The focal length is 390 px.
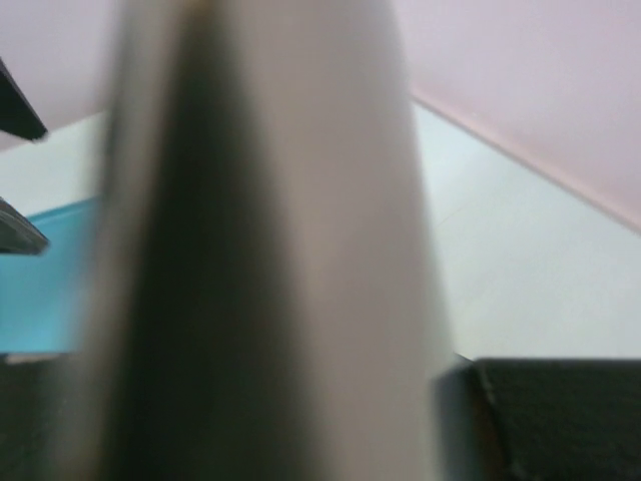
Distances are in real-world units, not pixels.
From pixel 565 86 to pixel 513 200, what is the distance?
0.136m

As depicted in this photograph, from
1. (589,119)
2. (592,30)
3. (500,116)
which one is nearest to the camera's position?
(592,30)

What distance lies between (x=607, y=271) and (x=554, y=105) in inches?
7.79

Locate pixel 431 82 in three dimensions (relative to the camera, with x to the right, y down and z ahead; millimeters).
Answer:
(153, -232, 563)

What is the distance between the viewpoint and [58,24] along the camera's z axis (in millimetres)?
475

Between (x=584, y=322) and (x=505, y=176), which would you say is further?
(x=505, y=176)

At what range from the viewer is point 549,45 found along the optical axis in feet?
1.388

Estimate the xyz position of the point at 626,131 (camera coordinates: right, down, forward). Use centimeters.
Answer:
(32.0, -11.8, 41.1)

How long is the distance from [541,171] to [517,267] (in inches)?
6.51

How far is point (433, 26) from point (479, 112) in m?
0.129

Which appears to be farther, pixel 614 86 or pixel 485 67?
pixel 485 67

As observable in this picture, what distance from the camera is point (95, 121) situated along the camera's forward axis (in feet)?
1.686

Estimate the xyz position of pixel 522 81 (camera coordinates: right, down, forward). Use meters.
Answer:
(0.236, -0.194, 0.465)

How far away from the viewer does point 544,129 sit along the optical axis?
476mm

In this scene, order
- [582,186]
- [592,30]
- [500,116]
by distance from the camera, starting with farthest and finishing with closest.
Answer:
1. [500,116]
2. [582,186]
3. [592,30]

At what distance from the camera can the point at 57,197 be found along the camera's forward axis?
432mm

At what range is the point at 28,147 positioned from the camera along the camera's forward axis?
18.95 inches

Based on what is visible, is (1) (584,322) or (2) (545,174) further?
(2) (545,174)

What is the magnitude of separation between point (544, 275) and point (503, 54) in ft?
0.883

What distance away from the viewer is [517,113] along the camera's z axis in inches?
19.29

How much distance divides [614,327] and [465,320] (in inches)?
5.44

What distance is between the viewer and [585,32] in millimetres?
393

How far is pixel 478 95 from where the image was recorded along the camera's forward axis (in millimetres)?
518
